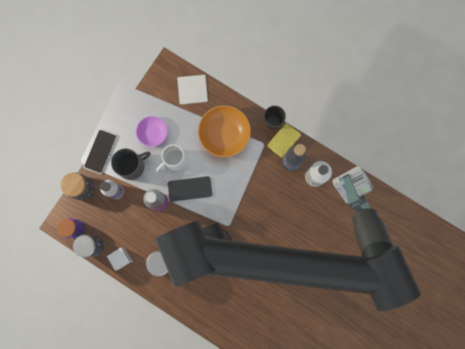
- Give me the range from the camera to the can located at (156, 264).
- 4.9 feet
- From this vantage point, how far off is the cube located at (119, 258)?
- 5.1 feet
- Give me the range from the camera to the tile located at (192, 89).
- 5.5 feet
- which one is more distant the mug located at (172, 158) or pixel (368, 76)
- Pixel (368, 76)
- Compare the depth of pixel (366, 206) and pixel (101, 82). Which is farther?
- Pixel (101, 82)
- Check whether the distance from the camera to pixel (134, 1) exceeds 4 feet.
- Yes
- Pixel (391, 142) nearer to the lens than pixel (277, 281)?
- No
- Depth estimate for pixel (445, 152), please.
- 8.3 feet
